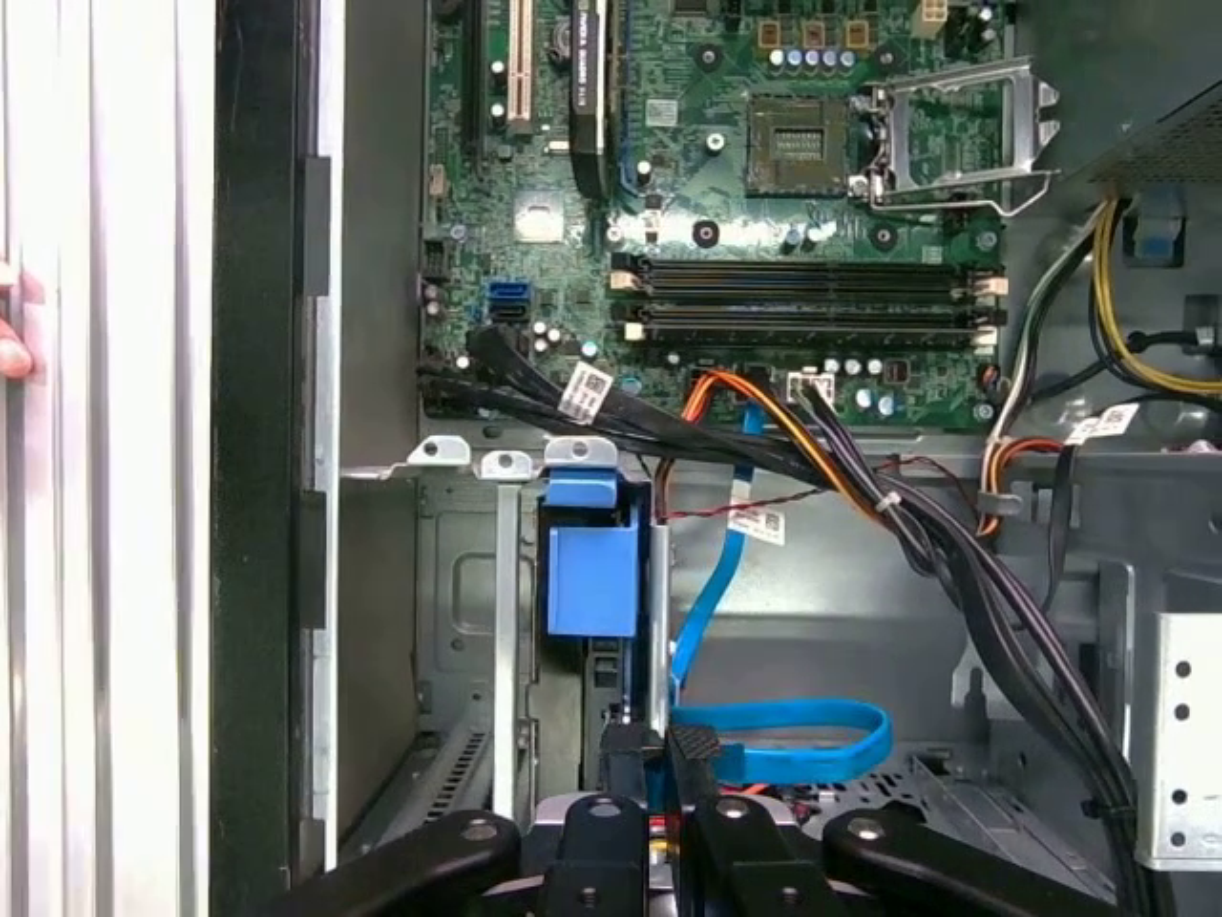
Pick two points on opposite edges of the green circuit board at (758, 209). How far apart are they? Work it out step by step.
Real size ≈ 24.1 cm
Endpoints: (427, 200), (994, 217)
Size in the image = √((994 - 427)² + (217 - 200)²) = 567 px
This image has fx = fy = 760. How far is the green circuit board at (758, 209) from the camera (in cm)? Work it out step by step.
Depth = focal length × real size / size in the image = 760 × 24.1 / 567 = 32.3 cm
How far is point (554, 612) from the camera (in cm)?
18.2
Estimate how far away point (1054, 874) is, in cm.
24.9
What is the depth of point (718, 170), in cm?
32.2
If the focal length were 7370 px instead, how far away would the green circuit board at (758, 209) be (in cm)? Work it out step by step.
Depth = focal length × real size / size in the image = 7370 × 24.1 / 567 = 313.3 cm
